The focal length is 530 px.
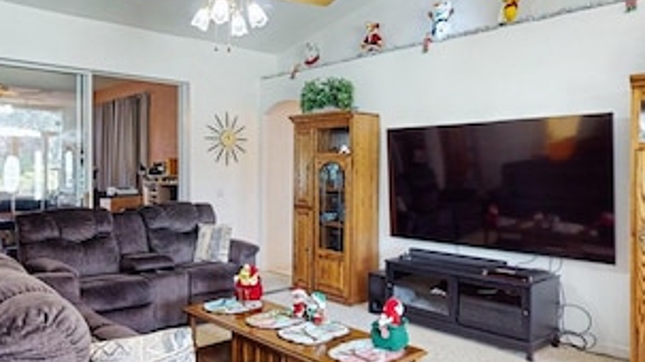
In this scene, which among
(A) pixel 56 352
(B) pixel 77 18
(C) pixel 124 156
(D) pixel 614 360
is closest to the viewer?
(A) pixel 56 352

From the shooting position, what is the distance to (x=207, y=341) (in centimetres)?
395

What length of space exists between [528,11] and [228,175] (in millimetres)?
3616

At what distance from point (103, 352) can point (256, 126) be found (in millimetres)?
5188

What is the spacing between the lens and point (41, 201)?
5.04 meters

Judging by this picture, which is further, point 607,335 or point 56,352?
point 607,335

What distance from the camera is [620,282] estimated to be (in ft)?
13.9

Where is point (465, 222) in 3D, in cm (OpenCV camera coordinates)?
(117, 35, 482)

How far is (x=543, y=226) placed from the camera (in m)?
4.40

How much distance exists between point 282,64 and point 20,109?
10.6ft

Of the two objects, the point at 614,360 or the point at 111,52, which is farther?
the point at 111,52

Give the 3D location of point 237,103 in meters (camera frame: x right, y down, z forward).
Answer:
(-1.11, -0.98, 6.53)

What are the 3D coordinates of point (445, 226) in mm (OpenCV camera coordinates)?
(1047, 401, 4965)

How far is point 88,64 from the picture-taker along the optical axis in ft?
16.6

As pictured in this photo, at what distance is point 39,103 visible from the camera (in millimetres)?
4953

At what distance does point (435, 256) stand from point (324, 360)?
238 centimetres

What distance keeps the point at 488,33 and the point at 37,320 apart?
175 inches

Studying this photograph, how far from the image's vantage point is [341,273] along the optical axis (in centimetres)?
541

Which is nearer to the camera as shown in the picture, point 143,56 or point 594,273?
point 594,273

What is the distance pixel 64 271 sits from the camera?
3.60m

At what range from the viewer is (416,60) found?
17.5ft

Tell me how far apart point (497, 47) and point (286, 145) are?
304cm

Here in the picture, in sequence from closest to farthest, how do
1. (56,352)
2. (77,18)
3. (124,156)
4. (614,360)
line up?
(56,352), (614,360), (77,18), (124,156)
